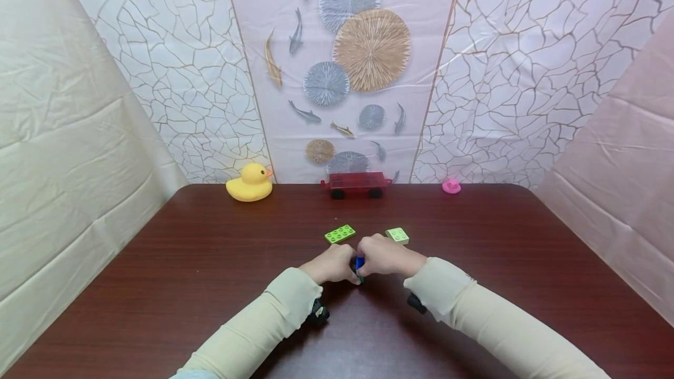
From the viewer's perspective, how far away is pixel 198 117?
0.622m

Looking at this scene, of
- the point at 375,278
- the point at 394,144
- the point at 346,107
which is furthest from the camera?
the point at 394,144

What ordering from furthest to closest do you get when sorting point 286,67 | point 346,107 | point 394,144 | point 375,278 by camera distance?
point 394,144
point 346,107
point 286,67
point 375,278

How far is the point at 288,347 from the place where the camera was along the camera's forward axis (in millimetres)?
390

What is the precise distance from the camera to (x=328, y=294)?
460mm

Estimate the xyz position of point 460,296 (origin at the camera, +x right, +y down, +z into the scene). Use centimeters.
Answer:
(15.8, 14.5, 31.0)

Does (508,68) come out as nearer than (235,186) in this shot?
Yes

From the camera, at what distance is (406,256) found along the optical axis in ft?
1.198

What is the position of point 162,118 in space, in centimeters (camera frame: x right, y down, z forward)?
(-41.5, -19.2, 62.4)

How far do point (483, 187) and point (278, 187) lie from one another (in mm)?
587

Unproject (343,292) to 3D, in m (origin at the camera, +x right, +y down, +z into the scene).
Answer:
(0.022, 0.207, 0.460)

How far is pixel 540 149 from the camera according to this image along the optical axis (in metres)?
0.629

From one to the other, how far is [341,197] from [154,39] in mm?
555

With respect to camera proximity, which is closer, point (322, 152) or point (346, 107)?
point (346, 107)

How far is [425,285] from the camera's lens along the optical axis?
12.98 inches

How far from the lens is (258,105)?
602 millimetres

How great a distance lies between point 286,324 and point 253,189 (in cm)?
41.7

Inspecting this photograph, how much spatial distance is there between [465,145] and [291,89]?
451 mm

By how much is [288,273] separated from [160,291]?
28.0cm

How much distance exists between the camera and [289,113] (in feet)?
1.978

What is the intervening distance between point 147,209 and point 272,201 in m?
0.310

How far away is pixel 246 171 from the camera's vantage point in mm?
671

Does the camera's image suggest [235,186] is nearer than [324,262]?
No
